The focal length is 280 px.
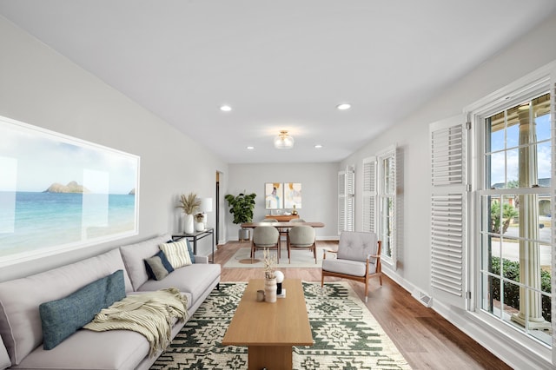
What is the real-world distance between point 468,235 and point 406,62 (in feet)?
6.13

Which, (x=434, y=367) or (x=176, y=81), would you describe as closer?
(x=434, y=367)

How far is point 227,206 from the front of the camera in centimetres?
928

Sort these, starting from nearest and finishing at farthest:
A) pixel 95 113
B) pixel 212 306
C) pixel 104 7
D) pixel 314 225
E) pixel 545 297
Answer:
1. pixel 104 7
2. pixel 545 297
3. pixel 95 113
4. pixel 212 306
5. pixel 314 225

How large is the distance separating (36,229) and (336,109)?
3.50 m

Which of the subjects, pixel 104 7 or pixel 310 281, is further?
pixel 310 281

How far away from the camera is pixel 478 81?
2.72 metres

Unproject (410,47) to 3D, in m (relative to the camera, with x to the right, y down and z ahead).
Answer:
(1.09, -1.13, 2.27)

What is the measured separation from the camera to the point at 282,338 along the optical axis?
6.61ft

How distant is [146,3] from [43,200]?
5.69 ft

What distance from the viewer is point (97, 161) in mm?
2887

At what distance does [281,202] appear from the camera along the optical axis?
9500 millimetres

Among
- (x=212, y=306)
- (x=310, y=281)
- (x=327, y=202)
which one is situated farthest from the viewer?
(x=327, y=202)

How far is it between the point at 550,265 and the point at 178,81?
3.63 meters

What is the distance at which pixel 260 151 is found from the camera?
7.20 metres

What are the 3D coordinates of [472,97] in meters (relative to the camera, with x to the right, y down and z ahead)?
(1.98, -0.89, 2.81)

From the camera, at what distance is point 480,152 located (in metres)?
2.82

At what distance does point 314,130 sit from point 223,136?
1784 millimetres

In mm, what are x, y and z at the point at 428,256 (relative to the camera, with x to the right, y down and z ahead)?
(1971, 937, 3598)

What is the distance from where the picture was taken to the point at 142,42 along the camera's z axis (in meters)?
2.18

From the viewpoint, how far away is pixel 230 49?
2307 mm

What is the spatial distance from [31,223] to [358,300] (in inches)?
145
